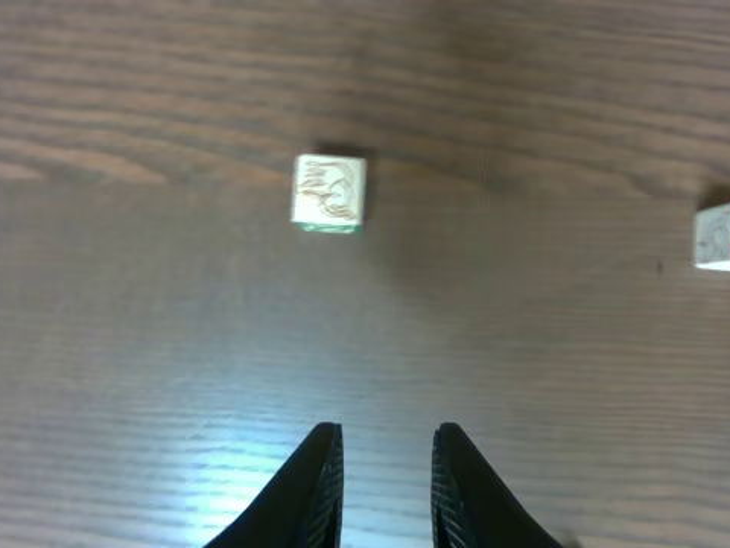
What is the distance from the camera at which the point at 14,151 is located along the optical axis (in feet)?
0.83

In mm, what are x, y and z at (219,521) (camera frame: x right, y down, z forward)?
(-71, 121, 243)

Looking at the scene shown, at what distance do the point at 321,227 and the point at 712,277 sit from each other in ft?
0.68

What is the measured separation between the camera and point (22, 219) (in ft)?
0.82

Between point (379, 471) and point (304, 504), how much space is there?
0.634ft

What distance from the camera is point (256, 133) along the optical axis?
254 mm

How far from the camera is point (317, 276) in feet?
0.82

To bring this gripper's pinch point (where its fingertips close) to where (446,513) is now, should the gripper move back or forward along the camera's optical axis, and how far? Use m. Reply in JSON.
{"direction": "back", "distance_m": 0.020}

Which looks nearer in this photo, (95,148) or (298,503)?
(298,503)

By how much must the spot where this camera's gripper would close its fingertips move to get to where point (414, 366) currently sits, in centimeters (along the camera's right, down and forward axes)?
(2.2, 1.2, 15.3)

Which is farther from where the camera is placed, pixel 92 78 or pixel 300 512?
pixel 92 78

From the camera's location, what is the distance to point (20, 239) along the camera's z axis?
0.819 ft

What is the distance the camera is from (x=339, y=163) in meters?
0.22

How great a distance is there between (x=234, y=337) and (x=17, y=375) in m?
0.11

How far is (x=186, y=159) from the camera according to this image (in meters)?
0.25

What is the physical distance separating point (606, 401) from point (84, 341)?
0.865ft

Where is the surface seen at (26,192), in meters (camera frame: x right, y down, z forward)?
(-0.169, -0.041, 0.251)

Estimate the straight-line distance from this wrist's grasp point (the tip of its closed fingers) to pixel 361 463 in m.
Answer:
0.16

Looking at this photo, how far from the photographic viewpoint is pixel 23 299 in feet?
0.81

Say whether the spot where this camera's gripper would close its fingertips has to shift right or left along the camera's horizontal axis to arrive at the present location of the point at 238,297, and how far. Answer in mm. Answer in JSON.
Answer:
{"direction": "left", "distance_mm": 66}

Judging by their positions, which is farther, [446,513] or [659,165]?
[659,165]

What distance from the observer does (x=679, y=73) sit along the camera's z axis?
0.26m

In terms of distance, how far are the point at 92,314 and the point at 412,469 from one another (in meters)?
0.18

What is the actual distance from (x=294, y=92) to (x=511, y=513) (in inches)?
9.33

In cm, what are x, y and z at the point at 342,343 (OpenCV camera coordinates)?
(-1.1, 3.5, 24.8)
